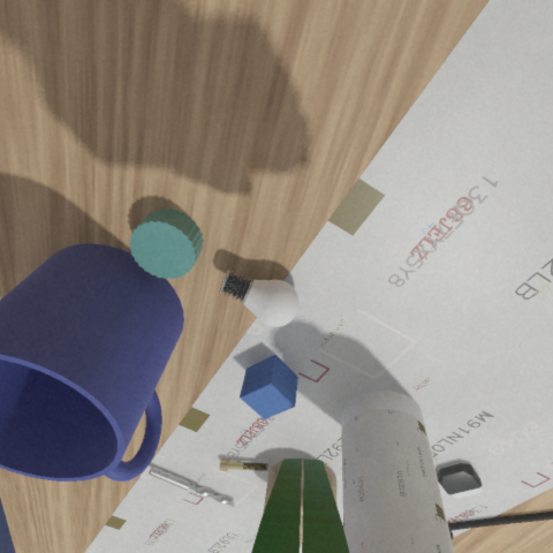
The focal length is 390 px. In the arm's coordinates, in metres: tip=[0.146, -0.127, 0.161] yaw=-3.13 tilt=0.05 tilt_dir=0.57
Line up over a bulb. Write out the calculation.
Bulb: at (264, 298)
Going straight down, the gripper lands at: (315, 278)
Offset right in the picture ≈ -0.025 m
Offset up in the picture ≈ 0.000 m
Picture right, in the arm's axes = (cos(yaw), sin(yaw)) = (cos(-3.13), sin(-3.13)) = (-1.000, -0.012)
Picture up, in the arm's axes = (-sin(yaw), cos(yaw)) = (0.012, -1.000)
Move = offset right · picture right + offset up · picture up = -0.025 · (-1.000, -0.012) + 0.000 · (0.012, -1.000) = (0.025, 0.000) m
Target = tip + move = (0.146, -0.127) + (0.025, 0.000) = (0.171, -0.127) m
Distance to move = √(0.025² + 0.000²) = 0.025 m
Lined up before the move (within 0.02 m)? 0.025 ≥ 0.02, so no
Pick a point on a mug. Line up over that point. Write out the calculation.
Mug: at (75, 341)
Going straight down, the gripper lands at: (315, 278)
Offset right in the picture ≈ -0.096 m
Offset up in the picture ≈ 0.008 m (measured in the arm's xy plane; from this camera angle, the point appears below the landing spot)
Picture right, in the arm's axes = (cos(yaw), sin(yaw)) = (cos(-3.13), sin(-3.13)) = (-1.000, -0.012)
Picture up, in the arm's axes = (-sin(yaw), cos(yaw)) = (0.012, -1.000)
Move = offset right · picture right + offset up · picture up = -0.096 · (-1.000, -0.012) + 0.008 · (0.012, -1.000) = (0.096, -0.007) m
Target = tip + move = (0.146, -0.127) + (0.096, -0.007) = (0.242, -0.134) m
Distance to move = √(0.096² + (-0.007)²) = 0.096 m
Lined up before the move (within 0.02 m)? 0.096 ≥ 0.02, so no
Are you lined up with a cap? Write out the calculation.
Cap: at (166, 243)
Going straight down, the gripper lands at: (315, 278)
Offset right in the picture ≈ -0.073 m
Offset up in the picture ≈ 0.027 m
Picture right, in the arm's axes = (cos(yaw), sin(yaw)) = (cos(-3.13), sin(-3.13)) = (-1.000, -0.012)
Picture up, in the arm's axes = (-sin(yaw), cos(yaw)) = (0.012, -1.000)
Move = offset right · picture right + offset up · picture up = -0.073 · (-1.000, -0.012) + 0.027 · (0.012, -1.000) = (0.073, -0.026) m
Target = tip + move = (0.146, -0.127) + (0.073, -0.026) = (0.219, -0.153) m
Distance to move = √(0.073² + (-0.026)²) = 0.077 m
Lined up (within 0.02 m)? 0.077 ≥ 0.02, so no
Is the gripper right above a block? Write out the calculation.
Block: at (270, 387)
Going straight down, the gripper lands at: (315, 278)
Offset right in the picture ≈ -0.023 m
Offset up in the picture ≈ -0.062 m
Picture right, in the arm's axes = (cos(yaw), sin(yaw)) = (cos(-3.13), sin(-3.13)) = (-1.000, -0.012)
Picture up, in the arm's axes = (-sin(yaw), cos(yaw)) = (0.012, -1.000)
Move = offset right · picture right + offset up · picture up = -0.023 · (-1.000, -0.012) + (-0.062) · (0.012, -1.000) = (0.022, 0.062) m
Target = tip + move = (0.146, -0.127) + (0.022, 0.062) = (0.168, -0.065) m
Distance to move = √(0.022² + 0.062²) = 0.066 m
Lined up (within 0.02 m)? 0.066 ≥ 0.02, so no
